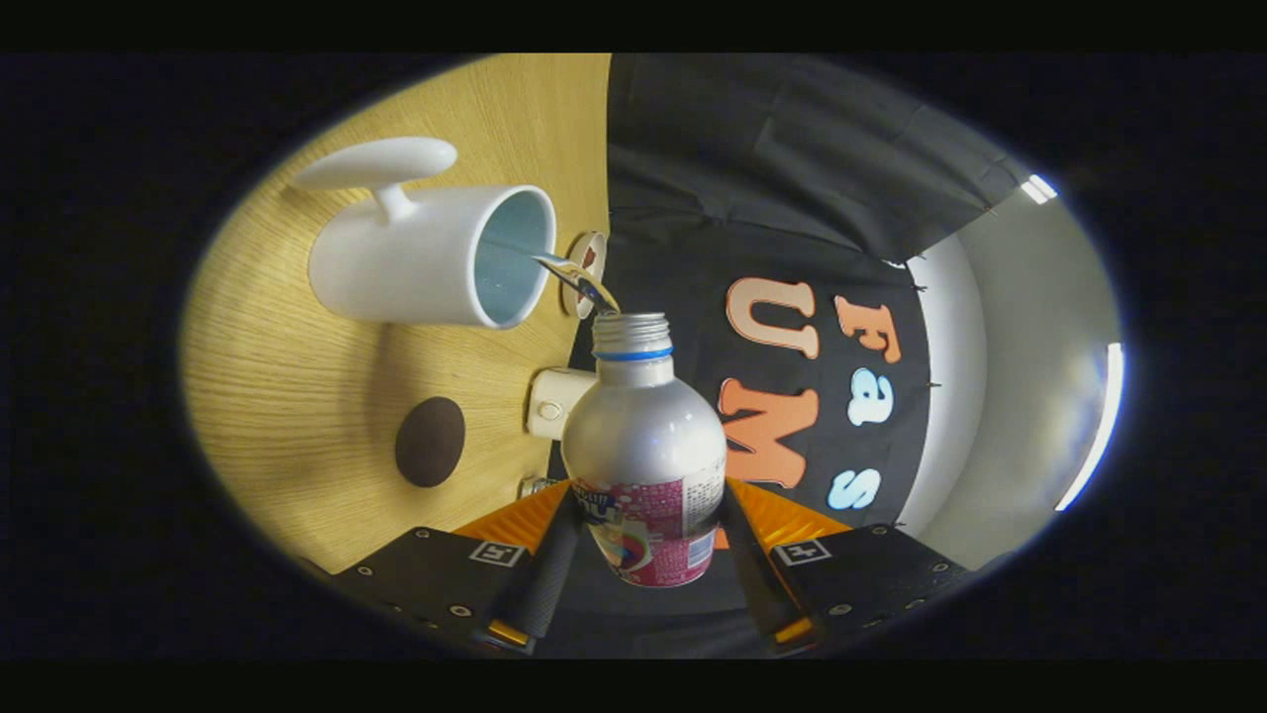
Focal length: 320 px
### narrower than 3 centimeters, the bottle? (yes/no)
no

